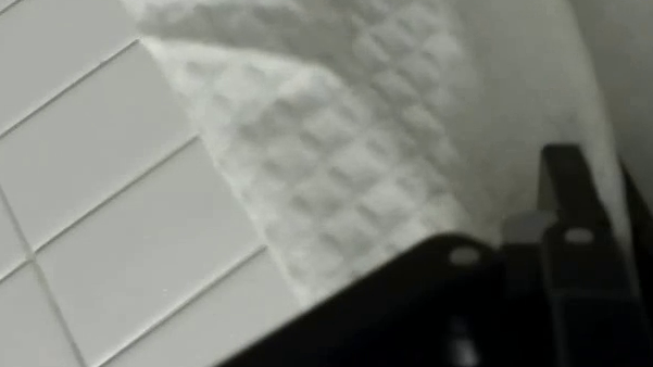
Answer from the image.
Input: How much further from the lens than point <305, 316> is point <79, 174>? Roughly is fine. Don't use digits.
Output: Thirty-six centimetres.
Input: Roughly how much farther back than point <318, 344> is point <116, 216>? Roughly is fine. Don't use digits.
Output: Thirty-six centimetres.
Input: How far is point <303, 327> from where the picture was taken? Roughly is fine. Don't use digits.
Output: Ten centimetres.
Input: Point <472, 254> nearer to the lens than point <68, 314>? (yes/no)
Output: Yes.
Input: Work out how far point <116, 216> is from point <305, 316>. Roughly is fine. Don't use digits.
Output: Thirty-seven centimetres.
Input: Measure how far point <68, 314> and point <303, 327> are from each other. Roughly is fine. Don't use digits.
Output: Thirty-eight centimetres.
